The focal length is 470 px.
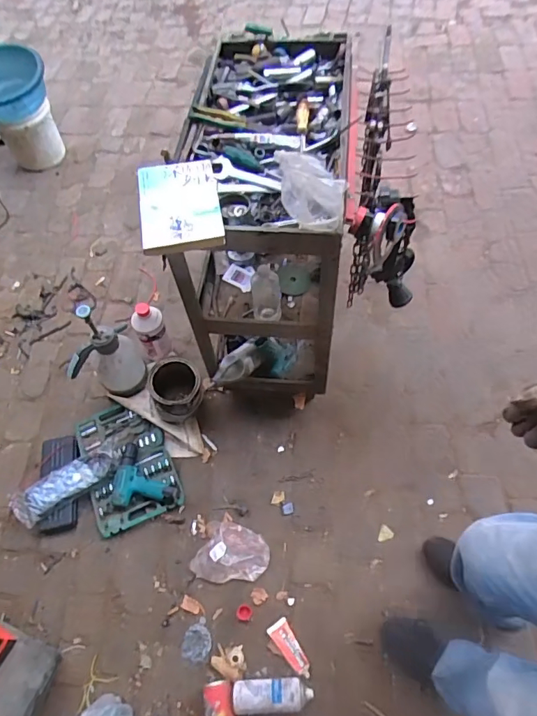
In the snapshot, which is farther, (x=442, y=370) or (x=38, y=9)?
(x=38, y=9)

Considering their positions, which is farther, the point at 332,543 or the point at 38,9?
the point at 38,9

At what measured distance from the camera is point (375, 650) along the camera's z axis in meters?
1.142

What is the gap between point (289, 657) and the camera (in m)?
1.129

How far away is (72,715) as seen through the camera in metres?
1.104

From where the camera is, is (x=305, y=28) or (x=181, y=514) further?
(x=305, y=28)

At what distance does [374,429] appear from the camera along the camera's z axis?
55.44 inches

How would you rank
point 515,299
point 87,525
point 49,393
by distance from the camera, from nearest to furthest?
point 87,525
point 49,393
point 515,299

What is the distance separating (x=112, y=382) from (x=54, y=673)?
74.3 centimetres

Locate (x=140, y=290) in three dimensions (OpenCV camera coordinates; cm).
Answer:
(-44.8, -23.6, 163.2)

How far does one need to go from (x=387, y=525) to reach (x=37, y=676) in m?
0.922

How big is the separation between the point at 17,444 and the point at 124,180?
1.032 m

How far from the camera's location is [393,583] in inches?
47.94

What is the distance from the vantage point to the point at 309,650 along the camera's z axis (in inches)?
44.80

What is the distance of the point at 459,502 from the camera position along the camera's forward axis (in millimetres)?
1286

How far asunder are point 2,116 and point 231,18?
3.721 ft

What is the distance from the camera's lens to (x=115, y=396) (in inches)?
55.81

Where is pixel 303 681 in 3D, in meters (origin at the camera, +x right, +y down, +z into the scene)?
(0.081, 0.760, 1.095)

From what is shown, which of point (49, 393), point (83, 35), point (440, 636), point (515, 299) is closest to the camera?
point (440, 636)

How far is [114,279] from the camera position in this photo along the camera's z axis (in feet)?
5.422

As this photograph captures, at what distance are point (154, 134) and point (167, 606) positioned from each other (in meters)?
1.661

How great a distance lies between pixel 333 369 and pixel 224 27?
5.455 feet

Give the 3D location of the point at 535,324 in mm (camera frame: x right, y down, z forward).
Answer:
(898, -114, 1568)
